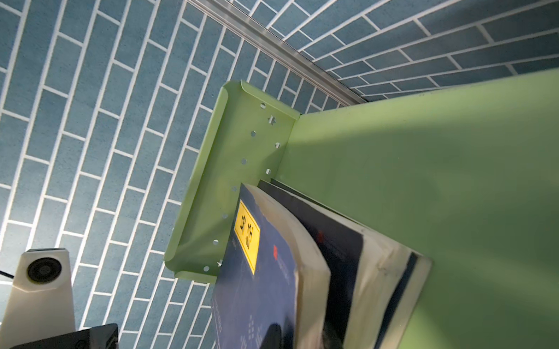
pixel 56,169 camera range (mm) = 501
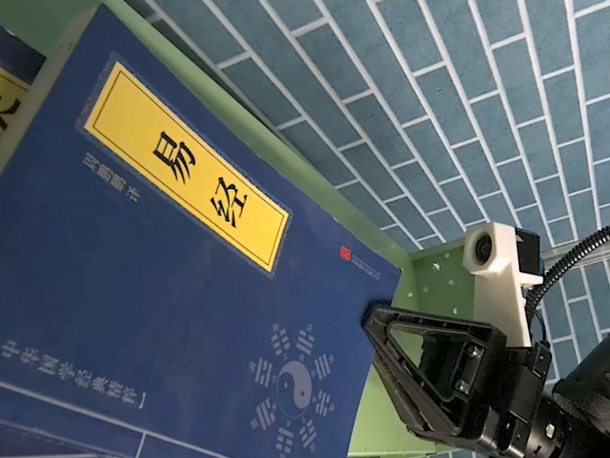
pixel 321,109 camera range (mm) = 576
